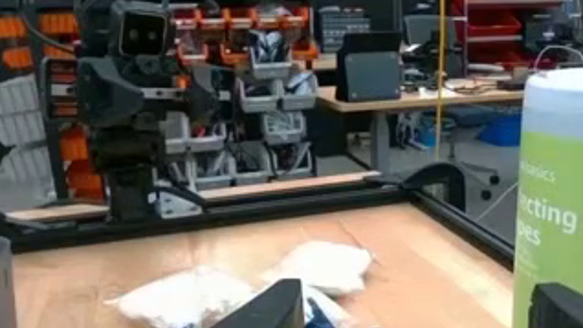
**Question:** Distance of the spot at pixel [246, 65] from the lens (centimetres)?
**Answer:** 232.5 cm

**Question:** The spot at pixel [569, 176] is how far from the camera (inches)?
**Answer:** 12.1 in

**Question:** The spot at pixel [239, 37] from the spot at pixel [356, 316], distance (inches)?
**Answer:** 76.3 in

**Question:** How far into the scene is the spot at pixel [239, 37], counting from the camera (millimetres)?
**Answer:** 2326 mm

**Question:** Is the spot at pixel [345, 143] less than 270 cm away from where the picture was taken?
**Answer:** No

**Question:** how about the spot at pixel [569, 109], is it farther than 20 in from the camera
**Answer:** No

